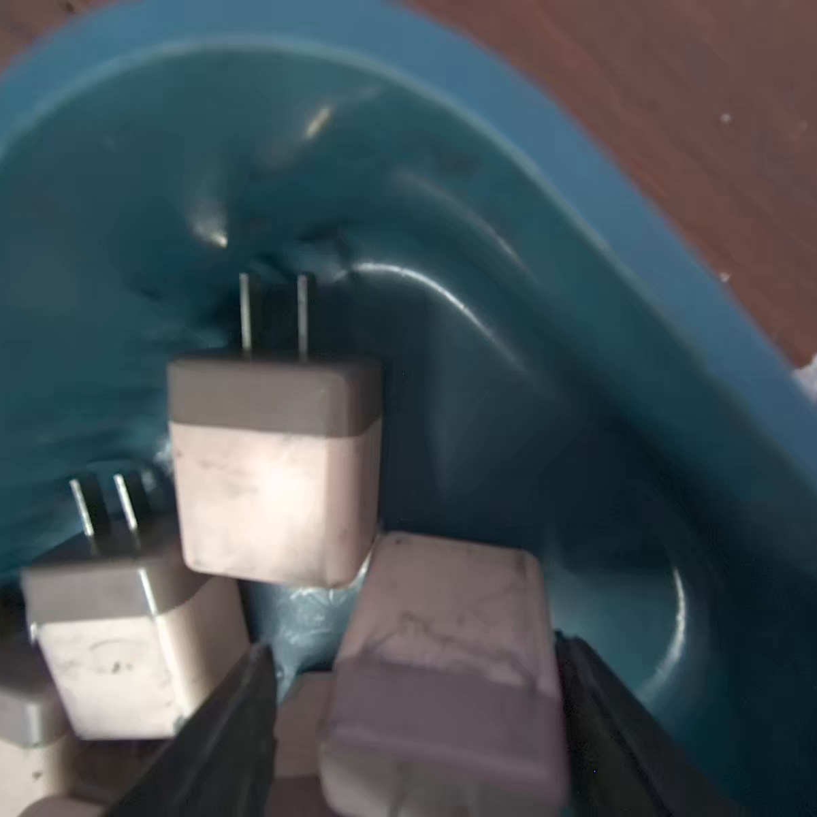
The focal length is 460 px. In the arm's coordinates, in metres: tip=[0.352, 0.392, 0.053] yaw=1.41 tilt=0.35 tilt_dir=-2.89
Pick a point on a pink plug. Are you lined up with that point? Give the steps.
Pink plug: pixel (440, 637)
Spot straight below the gripper: (412, 675)
Error right in the image ≈ 0.005 m
Error up in the image ≈ 0.016 m
Image right, in the arm's axes = (cos(yaw), sin(yaw)) = (cos(1.41), sin(1.41)) = (0.160, 0.987)
Image up, in the arm's axes = (-sin(yaw), cos(yaw)) = (-0.987, 0.160)
Move = error right × image right + error up × image up = 0.005 × (0.160, 0.987) + 0.016 × (-0.987, 0.160) = (-0.015, 0.007) m
Goal = tip + move = (0.352, 0.392) + (-0.015, 0.007) = (0.337, 0.399) m
Length of the move = √((-0.015)² + 0.007²) = 0.017 m
Lined up (within 0.02 m)? 0.017 < 0.02, so yes
